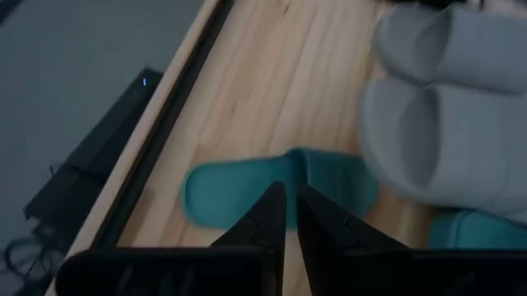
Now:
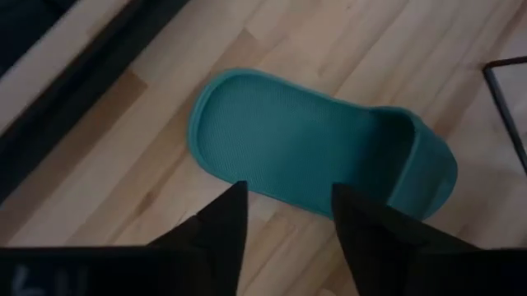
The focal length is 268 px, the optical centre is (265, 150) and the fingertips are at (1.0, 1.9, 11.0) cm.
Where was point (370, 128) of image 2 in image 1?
[290, 165]
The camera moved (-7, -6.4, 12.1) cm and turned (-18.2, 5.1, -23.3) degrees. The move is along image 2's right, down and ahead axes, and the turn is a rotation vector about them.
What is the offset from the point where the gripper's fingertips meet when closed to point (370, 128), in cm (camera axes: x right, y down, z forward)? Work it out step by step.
Same point in image 1: (290, 165)
Lens distortion: small
Corrected for the turn = (290, 165) rotated by (18.2, -5.1, 23.3) degrees = (276, 85)
Parallax in x = 276 - 370 = -94 px
Pixels from centre = 276 - 265 = 11 px
Depth = (focal length · move right - pixels from centre · move ahead) / parallax = (268 · (-7) - 11 · 12.1) / (-94) = (-1876 - 133.1) / (-94) = -2009.1 / (-94) = 21.4 cm
Right of the camera = (x - centre x) · depth / focal length = (370 - 265) · 21.4 / 268 = 8.4 cm
Down from the camera = (y - centre y) · depth / focal length = (128 - 150) · 21.4 / 268 = -1.8 cm
Offset = (right, down, depth) - fingertips = (8.4, -1.8, 21.4) - (1.0, 1.9, 11.0) = (7.4, -3.7, 10.4) cm
Between the fingers? no
